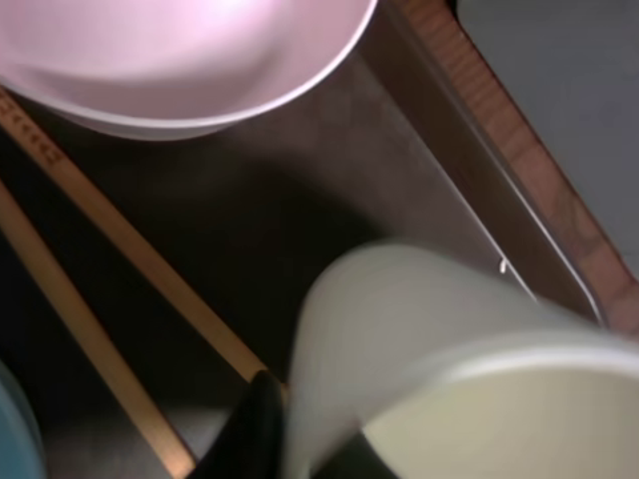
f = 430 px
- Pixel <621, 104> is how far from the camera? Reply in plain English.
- Along the camera's viewing axis, pixel <621, 104> is 0.166 meters out.
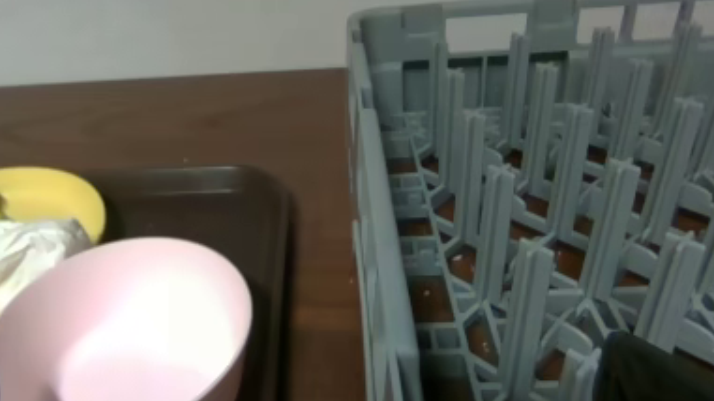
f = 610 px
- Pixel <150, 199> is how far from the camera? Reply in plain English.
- Along the camera's viewing axis, pixel <150, 199> is 0.418 meters out.
